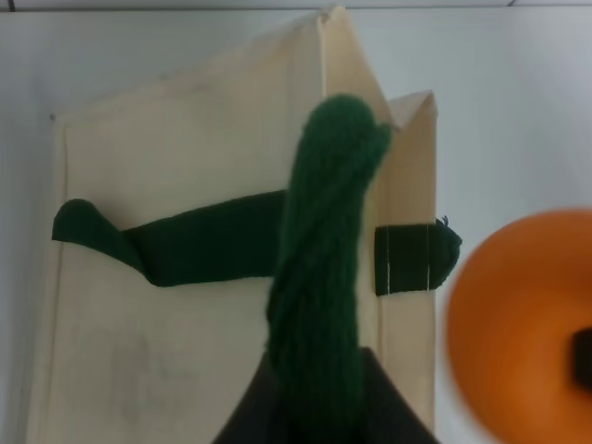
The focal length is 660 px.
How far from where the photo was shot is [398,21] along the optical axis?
0.479 m

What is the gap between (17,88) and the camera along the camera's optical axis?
404mm

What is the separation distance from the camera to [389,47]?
0.474 meters

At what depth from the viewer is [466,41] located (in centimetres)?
49.3

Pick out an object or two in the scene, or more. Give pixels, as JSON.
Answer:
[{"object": "strap", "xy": [320, 264]}, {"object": "orange", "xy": [555, 340]}, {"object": "bag", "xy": [185, 331]}]

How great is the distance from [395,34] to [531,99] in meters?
0.116

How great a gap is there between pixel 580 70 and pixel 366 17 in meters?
0.177

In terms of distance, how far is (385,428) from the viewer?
0.091 m

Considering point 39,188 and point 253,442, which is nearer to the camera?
point 253,442

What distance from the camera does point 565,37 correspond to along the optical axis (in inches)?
20.36

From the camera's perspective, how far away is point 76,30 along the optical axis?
1.381 feet

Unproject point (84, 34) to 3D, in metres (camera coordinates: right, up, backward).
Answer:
(-0.133, 0.118, -0.422)

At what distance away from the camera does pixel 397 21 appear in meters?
0.479

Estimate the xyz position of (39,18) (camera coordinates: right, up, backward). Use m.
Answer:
(-0.159, 0.126, -0.416)

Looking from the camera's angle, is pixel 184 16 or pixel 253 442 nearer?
pixel 253 442

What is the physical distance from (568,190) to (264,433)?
0.458m

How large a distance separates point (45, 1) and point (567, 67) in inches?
14.83
